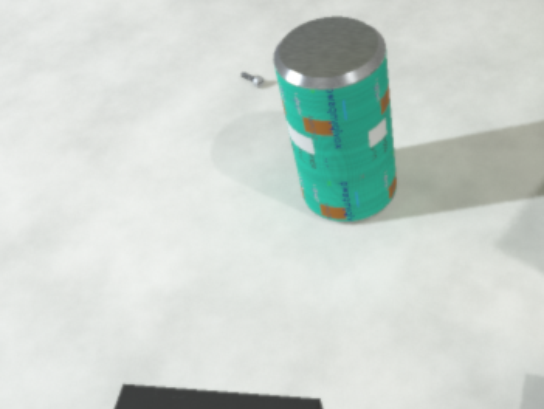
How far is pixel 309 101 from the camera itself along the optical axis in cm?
43.0

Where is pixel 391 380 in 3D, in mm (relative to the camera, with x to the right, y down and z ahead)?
(68, 100, 421)

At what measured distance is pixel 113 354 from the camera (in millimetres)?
469

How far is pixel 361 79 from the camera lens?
42.0 cm

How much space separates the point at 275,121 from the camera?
1.933 ft

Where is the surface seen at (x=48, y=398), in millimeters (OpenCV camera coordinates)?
(-131, 115, 456)

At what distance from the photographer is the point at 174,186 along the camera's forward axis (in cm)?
56.0

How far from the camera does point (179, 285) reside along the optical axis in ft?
1.628

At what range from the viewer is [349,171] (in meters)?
0.466

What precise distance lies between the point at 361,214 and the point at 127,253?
16.1 centimetres

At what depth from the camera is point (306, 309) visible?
0.465 m

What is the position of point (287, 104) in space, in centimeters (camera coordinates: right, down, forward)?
(0.9, -5.9, 44.8)

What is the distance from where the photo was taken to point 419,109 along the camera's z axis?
0.570 m
